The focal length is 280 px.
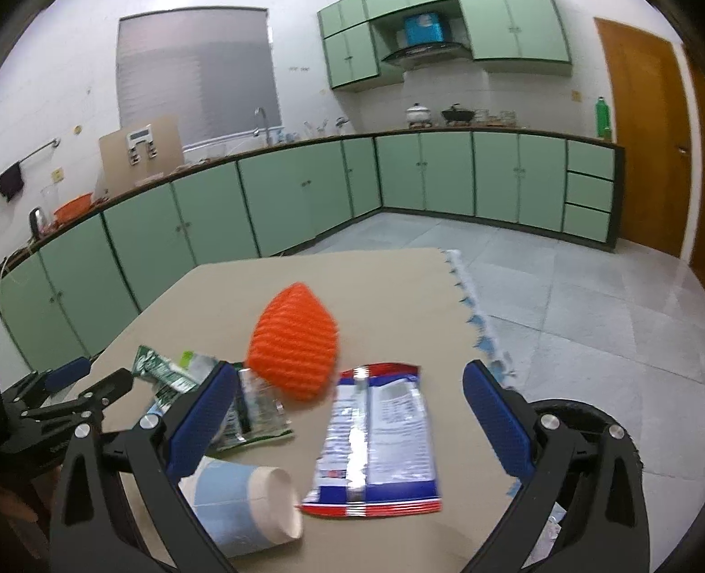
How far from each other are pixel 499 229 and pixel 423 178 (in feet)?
2.462

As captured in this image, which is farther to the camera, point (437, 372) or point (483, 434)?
point (437, 372)

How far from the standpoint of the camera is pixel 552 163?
136.3 centimetres

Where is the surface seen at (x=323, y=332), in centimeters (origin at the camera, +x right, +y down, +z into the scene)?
(-2.7, 4.2, 25.2)

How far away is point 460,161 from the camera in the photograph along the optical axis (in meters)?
1.846

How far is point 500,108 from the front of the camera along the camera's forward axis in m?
1.762

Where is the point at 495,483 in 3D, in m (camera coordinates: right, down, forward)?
(0.093, 0.127, 0.128)

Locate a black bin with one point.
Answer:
(589,426)

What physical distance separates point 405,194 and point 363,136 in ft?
2.101

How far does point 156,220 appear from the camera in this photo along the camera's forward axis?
118.1 cm

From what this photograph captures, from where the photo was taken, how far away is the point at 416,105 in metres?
2.044

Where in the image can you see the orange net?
(295,344)

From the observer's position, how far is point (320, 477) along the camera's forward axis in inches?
6.05

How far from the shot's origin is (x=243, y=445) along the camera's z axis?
183 mm

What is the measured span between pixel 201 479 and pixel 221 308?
299mm

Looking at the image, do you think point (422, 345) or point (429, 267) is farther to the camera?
point (429, 267)

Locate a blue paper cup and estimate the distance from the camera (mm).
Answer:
(241,503), 103 mm

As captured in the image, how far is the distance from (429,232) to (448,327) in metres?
1.786

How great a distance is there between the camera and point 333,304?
34.9 centimetres

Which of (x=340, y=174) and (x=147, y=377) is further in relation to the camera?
(x=340, y=174)
